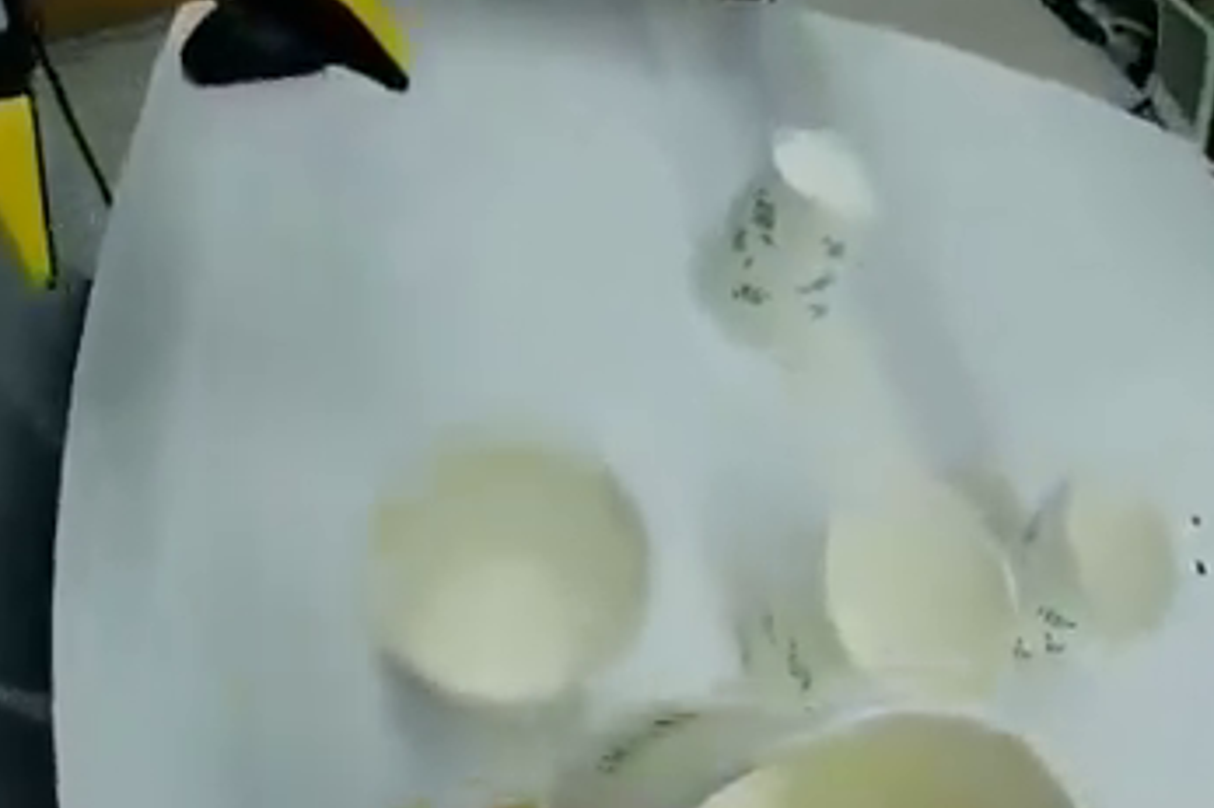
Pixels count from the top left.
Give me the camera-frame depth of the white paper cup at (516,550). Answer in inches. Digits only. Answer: 7
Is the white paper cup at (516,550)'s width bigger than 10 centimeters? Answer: no
